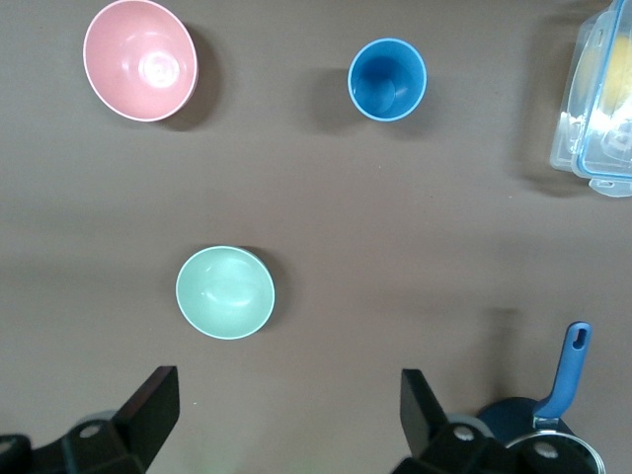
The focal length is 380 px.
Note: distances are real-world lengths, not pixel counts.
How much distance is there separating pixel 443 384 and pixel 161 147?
55.6cm

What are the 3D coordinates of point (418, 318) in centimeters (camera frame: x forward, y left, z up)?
(57.9, -15.1, -12.1)

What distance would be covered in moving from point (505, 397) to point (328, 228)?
1.304ft

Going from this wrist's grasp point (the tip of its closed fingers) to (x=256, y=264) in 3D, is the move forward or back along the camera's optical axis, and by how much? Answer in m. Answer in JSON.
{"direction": "forward", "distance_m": 0.379}

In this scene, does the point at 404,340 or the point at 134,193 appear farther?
the point at 404,340

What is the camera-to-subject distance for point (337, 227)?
549mm

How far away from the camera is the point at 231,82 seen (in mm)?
505

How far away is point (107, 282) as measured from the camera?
1.886ft

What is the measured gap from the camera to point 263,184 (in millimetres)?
536

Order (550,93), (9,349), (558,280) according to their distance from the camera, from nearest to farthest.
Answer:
(550,93), (558,280), (9,349)

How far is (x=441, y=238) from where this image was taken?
1.802 feet

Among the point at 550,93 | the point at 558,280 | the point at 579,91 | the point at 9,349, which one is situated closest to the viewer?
the point at 579,91

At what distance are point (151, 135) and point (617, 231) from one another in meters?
0.672

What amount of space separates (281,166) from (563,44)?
397 millimetres

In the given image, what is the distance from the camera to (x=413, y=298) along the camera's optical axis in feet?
1.877

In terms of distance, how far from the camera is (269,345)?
0.595m

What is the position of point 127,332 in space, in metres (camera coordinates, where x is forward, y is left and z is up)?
(0.594, 0.298, -0.147)

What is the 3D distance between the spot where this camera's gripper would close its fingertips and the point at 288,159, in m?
0.402

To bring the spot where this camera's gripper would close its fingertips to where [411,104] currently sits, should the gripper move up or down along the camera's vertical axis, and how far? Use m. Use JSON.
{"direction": "up", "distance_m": 0.208}

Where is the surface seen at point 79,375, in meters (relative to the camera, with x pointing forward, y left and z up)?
(0.613, 0.387, -0.222)

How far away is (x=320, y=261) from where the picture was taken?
561 millimetres

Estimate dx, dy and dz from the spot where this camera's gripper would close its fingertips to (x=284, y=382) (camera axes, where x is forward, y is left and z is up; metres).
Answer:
(0.446, 0.043, -0.171)

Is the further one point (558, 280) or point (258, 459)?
point (258, 459)

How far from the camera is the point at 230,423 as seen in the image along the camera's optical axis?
0.630 meters

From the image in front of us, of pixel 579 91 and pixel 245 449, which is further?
pixel 245 449

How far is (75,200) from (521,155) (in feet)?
2.075

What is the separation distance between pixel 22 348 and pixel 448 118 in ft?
2.410
